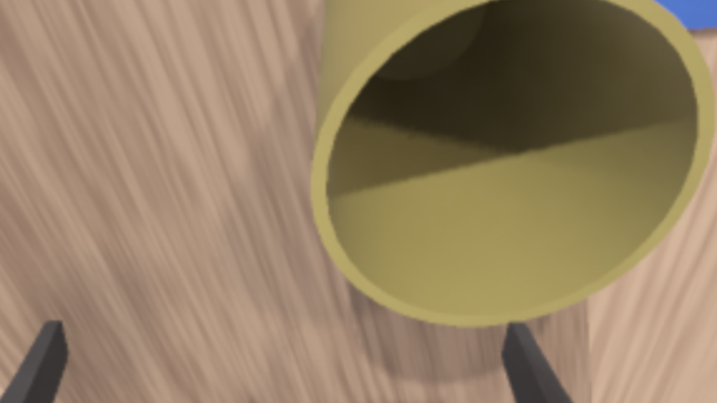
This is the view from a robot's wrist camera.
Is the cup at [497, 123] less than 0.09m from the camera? No.
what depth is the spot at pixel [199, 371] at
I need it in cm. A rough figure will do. Depth: 31cm.
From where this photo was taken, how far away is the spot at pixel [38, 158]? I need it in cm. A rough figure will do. I'd estimate 25cm.
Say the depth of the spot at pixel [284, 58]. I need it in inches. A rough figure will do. The depth is 10in.
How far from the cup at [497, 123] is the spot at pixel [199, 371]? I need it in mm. About 176mm.
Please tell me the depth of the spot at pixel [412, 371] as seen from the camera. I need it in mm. I'd say 326mm.
